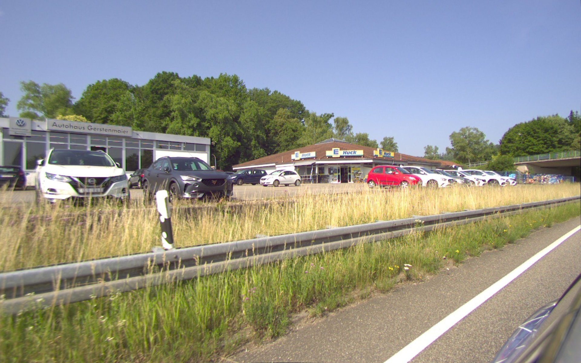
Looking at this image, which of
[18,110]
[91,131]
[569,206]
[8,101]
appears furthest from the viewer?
[18,110]

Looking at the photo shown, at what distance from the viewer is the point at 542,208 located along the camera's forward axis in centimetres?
1010

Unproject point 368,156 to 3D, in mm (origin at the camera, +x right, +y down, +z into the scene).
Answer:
(10577, -2693, 38690)

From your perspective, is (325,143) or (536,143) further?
(536,143)

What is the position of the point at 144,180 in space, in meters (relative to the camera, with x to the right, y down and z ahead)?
(-5.29, 0.10, 11.19)

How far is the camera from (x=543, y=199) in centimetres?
1223

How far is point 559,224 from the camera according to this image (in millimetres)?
10088

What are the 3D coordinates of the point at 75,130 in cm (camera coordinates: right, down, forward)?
(-1595, -348, 2269)

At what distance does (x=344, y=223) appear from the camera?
6895mm

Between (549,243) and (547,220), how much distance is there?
3548 mm

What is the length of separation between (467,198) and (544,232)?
205cm

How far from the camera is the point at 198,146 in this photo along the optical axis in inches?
1255

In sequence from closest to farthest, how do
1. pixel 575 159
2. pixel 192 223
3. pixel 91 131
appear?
pixel 192 223
pixel 91 131
pixel 575 159

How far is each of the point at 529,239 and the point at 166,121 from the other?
3046 inches

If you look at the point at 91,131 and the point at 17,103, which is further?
the point at 17,103

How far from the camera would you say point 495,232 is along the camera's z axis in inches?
271

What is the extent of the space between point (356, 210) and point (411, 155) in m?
52.2

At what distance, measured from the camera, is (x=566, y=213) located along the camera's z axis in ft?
38.0

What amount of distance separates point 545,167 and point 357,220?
7294 cm

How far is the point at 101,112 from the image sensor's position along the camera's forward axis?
74.5 metres

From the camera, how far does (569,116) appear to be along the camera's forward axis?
70025 mm

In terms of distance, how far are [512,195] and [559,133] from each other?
7769 centimetres

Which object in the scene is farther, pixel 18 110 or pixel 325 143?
pixel 18 110
